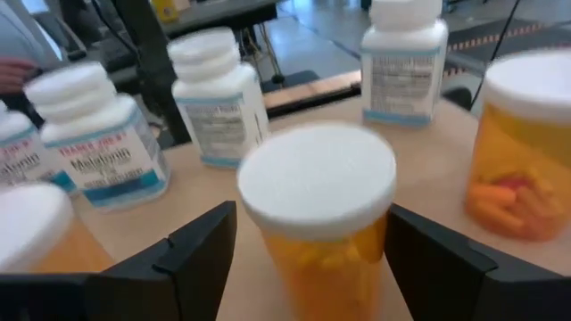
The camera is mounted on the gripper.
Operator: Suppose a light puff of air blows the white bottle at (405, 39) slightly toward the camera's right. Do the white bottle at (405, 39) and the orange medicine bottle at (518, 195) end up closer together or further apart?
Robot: closer together
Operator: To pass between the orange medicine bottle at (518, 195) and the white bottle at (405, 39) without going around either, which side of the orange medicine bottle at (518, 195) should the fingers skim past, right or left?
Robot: left
